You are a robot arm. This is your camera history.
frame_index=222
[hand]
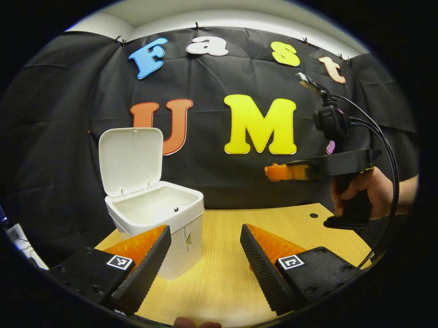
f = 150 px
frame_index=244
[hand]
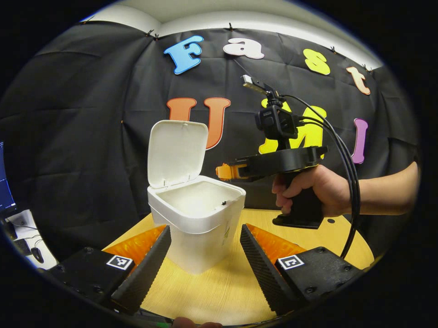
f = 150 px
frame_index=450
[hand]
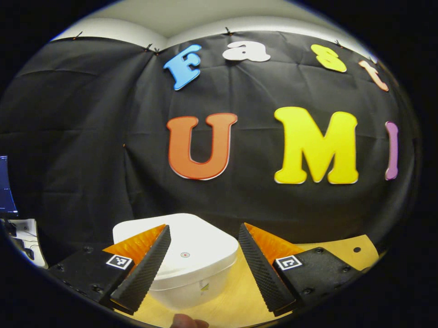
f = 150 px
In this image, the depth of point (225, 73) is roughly 55.2 cm.
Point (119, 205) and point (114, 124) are 49.8 cm apart.
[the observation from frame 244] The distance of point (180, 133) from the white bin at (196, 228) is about 24.9 cm.
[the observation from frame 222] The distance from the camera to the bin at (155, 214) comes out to 40.1 cm.
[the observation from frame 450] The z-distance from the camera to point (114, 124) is 59.5 cm.
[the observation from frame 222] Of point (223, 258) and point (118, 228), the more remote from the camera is point (223, 258).
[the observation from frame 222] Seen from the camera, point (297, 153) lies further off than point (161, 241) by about 53.3 cm.
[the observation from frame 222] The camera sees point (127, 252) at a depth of 7.3 cm.
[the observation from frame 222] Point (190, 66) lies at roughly 57.7 cm from the camera.
